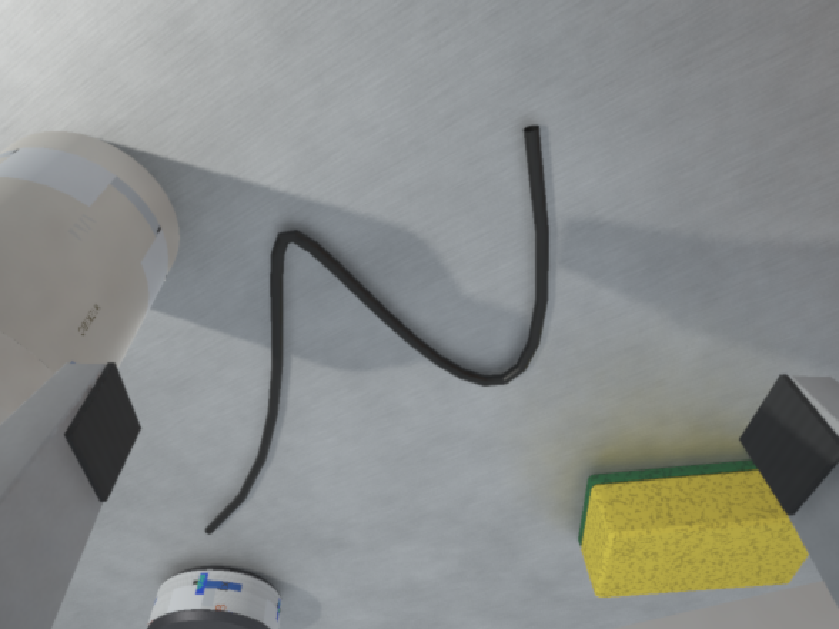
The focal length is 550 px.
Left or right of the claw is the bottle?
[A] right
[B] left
[B] left
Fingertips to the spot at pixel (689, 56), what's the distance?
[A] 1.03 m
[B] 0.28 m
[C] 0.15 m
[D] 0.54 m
[C] 0.15 m
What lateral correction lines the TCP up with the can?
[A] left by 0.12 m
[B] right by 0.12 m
[A] left by 0.12 m
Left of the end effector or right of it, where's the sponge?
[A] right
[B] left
[A] right
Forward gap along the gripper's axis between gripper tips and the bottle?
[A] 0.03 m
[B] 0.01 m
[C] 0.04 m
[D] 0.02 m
[C] 0.04 m
